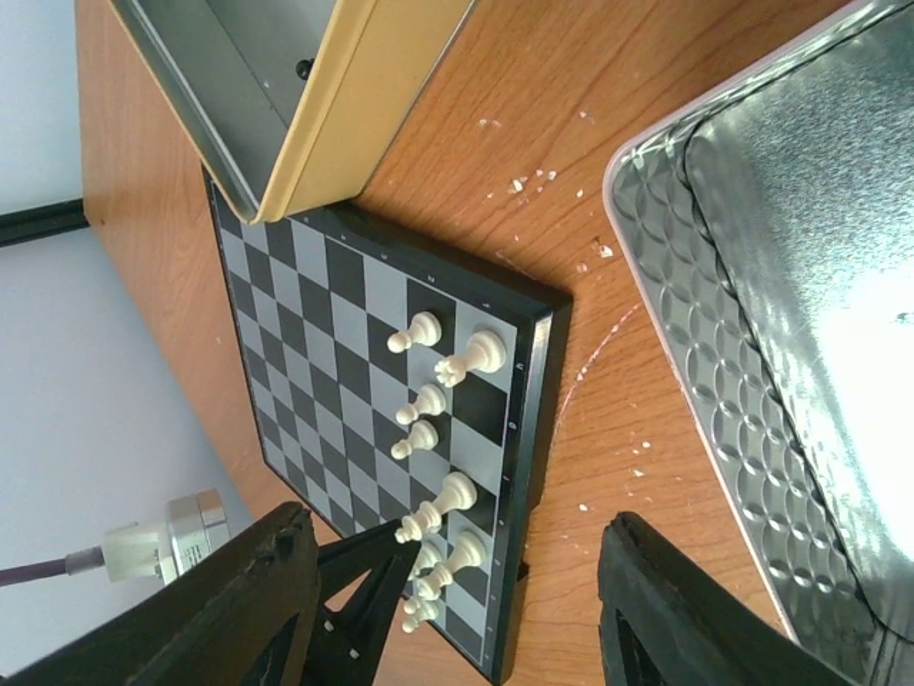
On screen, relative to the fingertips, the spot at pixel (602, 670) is lower.
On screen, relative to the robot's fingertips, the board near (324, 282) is higher.
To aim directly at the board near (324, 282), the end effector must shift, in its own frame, down.
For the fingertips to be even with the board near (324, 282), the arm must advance 22 centimetres.
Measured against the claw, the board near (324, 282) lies left.
